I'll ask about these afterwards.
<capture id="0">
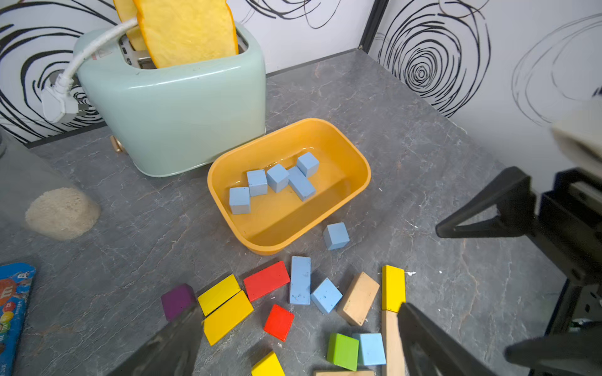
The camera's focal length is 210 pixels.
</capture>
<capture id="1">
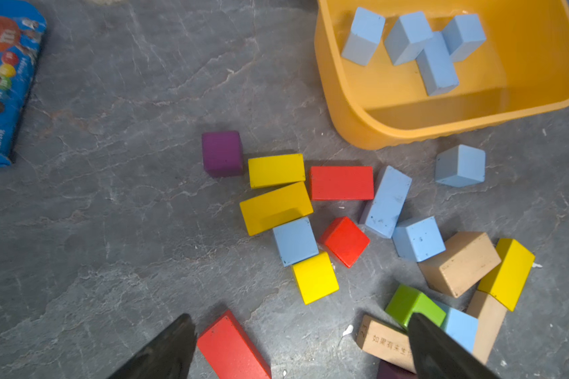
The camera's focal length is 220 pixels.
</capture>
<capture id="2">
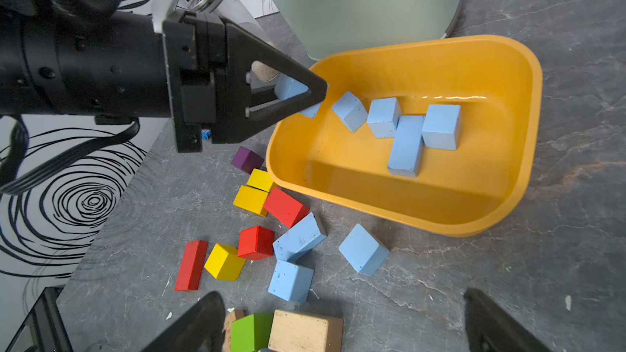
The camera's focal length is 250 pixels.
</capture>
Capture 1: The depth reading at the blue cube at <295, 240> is 18 cm.
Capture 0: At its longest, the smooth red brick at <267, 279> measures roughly 6 cm.
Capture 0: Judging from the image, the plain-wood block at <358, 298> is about 6 cm long.
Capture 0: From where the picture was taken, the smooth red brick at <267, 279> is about 29 cm away.
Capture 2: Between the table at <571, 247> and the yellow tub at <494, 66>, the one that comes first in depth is the table.
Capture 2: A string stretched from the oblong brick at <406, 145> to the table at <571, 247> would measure 15 cm.
